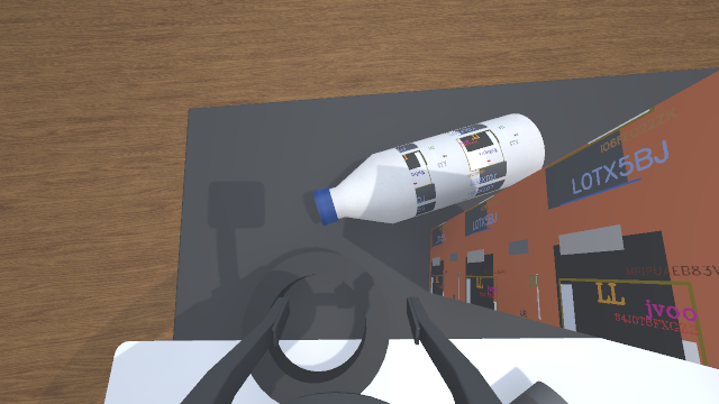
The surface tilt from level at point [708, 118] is 90°.
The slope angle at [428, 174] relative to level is 14°.
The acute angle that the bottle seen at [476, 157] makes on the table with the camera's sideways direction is 18°.
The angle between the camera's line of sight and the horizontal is 75°.
